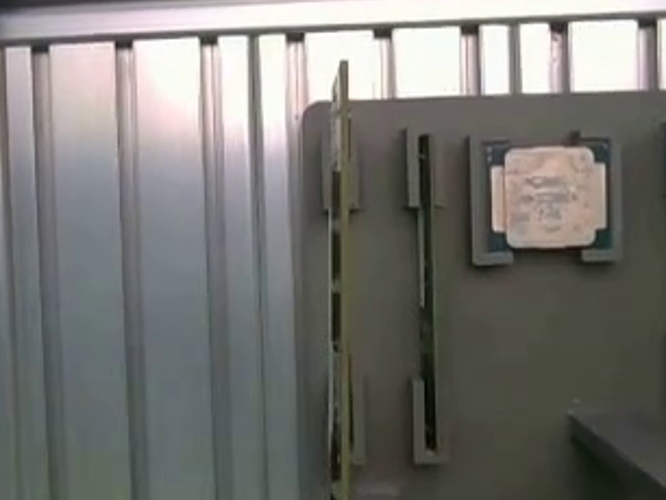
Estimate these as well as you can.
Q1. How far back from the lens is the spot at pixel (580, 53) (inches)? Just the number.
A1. 15.6

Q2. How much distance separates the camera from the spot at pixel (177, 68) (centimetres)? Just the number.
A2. 39.6

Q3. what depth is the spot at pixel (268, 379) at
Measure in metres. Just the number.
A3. 0.397

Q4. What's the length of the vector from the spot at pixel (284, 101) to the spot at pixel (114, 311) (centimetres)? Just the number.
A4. 12.6

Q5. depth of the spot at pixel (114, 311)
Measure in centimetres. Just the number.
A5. 39.6

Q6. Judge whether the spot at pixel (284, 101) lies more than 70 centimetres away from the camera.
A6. No.

